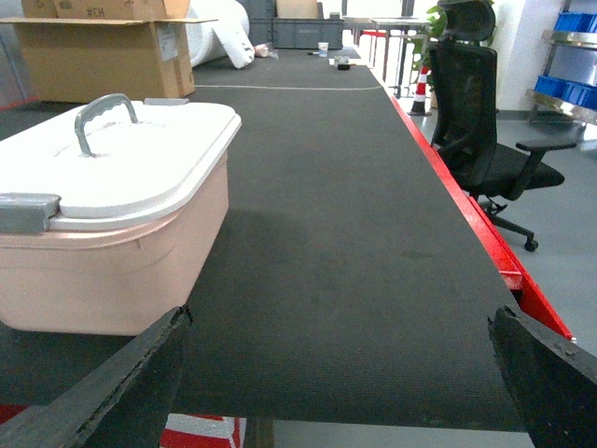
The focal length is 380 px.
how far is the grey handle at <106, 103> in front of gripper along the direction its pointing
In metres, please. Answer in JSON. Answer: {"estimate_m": 0.344}
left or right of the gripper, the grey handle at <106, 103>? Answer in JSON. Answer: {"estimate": "left"}
